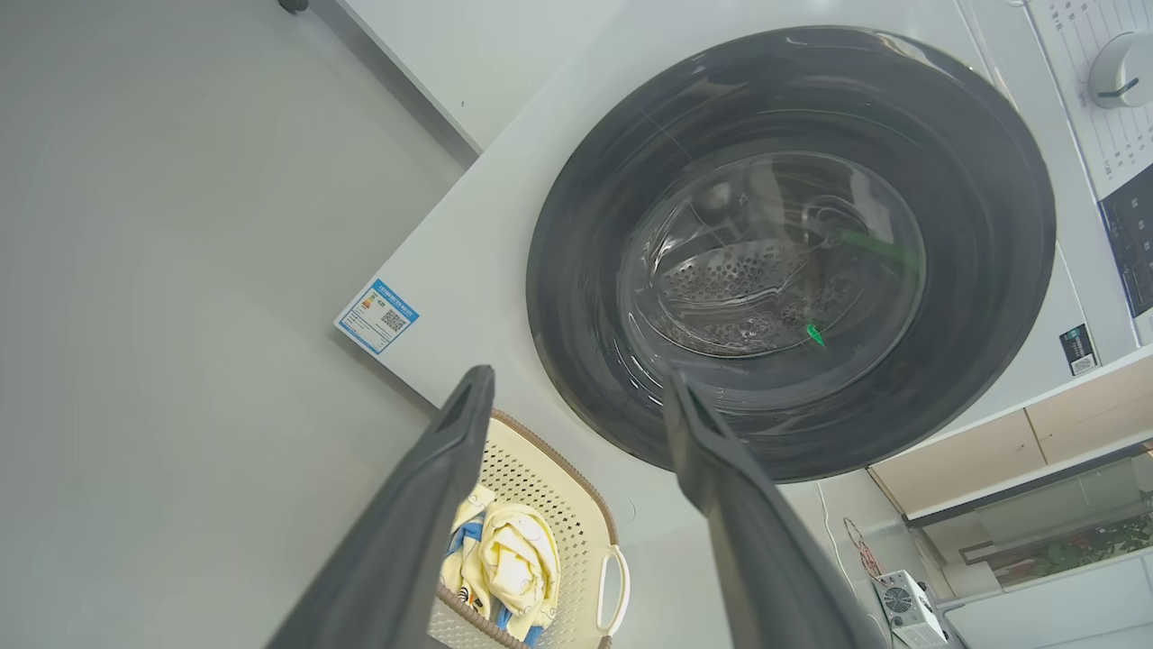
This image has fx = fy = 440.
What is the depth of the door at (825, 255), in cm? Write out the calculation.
Physical size ≈ 46.1 cm
Endpoints: (537, 221), (1048, 283)
Size in pixels = √((1048 − 537)² + (283 − 221)²) = 515 px
Distance = focal length × physical size / size in pixels = 440 × 46.1 / 515 = 39.4 cm
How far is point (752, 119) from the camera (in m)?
0.363
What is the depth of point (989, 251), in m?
0.377
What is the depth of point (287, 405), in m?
0.493
